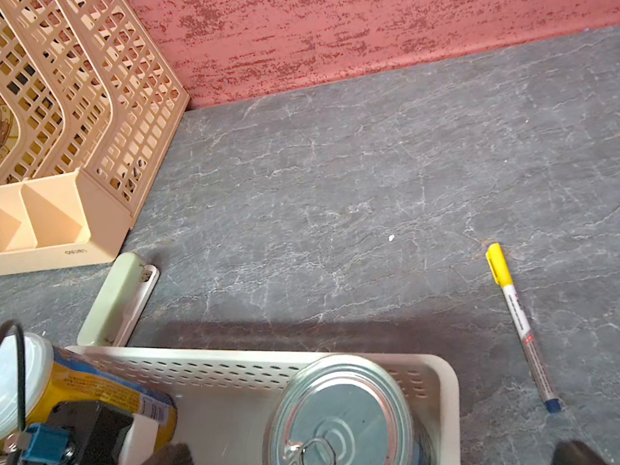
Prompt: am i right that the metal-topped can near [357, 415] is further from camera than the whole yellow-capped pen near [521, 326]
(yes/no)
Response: no

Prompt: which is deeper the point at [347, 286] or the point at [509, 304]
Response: point at [347, 286]

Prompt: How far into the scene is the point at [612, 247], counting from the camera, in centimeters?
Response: 30.9

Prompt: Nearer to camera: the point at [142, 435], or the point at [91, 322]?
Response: point at [142, 435]

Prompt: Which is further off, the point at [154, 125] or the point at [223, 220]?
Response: point at [154, 125]

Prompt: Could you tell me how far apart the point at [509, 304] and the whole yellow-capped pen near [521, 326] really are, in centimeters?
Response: 2.1

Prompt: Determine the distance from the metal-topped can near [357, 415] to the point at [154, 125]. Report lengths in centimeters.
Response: 54.8

